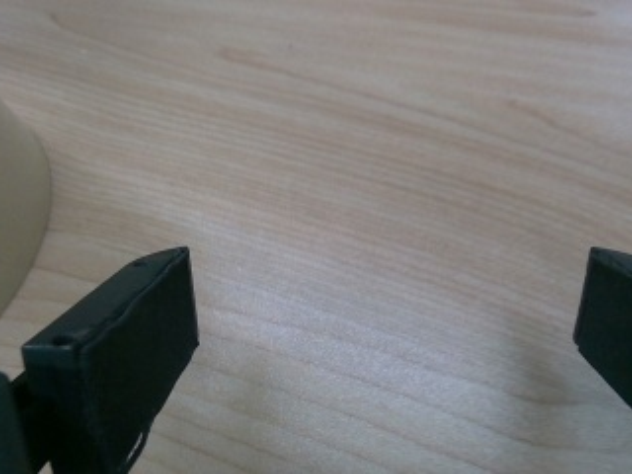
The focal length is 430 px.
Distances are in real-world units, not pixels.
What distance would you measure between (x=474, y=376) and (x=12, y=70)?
0.218 m

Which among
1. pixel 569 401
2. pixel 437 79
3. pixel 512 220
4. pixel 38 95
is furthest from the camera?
pixel 38 95

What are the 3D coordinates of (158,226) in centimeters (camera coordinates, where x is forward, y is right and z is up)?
(14.5, -5.1, 0.4)

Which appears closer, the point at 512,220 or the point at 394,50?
the point at 512,220

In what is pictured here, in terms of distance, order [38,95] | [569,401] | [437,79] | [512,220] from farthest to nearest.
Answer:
[38,95] → [437,79] → [512,220] → [569,401]

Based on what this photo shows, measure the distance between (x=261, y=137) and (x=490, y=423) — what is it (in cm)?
11.7

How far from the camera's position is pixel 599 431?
0.099 m

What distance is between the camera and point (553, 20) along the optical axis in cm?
16.6

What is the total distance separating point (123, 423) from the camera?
0.218 ft

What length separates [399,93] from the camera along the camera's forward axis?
0.518ft

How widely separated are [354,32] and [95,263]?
13.2 centimetres

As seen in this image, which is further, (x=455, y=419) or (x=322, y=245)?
(x=322, y=245)

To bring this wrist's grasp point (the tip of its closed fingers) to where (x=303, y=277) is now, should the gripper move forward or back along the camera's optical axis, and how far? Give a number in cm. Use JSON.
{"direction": "forward", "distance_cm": 1.8}

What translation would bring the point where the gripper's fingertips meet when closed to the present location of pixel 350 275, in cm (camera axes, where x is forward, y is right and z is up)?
(1.6, -0.7, -0.5)

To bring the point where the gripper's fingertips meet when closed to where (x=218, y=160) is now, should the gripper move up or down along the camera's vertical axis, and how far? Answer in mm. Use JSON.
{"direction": "up", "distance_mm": 33}

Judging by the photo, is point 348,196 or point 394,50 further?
point 394,50

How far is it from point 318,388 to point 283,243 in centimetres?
4.5

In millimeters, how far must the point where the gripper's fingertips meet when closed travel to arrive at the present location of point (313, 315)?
27

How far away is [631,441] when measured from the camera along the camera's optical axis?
0.319ft

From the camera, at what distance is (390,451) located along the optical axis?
0.104 m

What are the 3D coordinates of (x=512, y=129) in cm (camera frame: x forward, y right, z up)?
(14.4, 6.8, 3.7)

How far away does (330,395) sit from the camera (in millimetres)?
112

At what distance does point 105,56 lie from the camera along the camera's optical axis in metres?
0.189

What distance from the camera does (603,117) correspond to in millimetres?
141

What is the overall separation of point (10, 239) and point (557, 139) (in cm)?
17.8

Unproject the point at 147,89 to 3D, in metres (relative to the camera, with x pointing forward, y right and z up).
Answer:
(0.176, -0.067, 0.059)

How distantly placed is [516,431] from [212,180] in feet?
0.390
